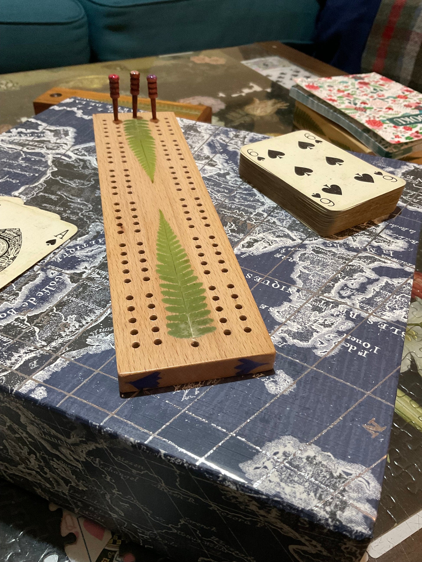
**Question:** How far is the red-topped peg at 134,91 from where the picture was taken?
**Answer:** The depth is 50.4 cm.

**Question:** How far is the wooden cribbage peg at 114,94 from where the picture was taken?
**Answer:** The depth is 50.0 cm.

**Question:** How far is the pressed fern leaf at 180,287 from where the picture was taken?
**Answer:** The depth is 38.5 cm.

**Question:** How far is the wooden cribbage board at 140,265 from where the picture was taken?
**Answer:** The depth is 39.7 cm.

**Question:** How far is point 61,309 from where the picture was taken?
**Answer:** The depth is 38.9 cm.

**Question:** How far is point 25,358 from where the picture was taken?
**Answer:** The depth is 36.4 cm.

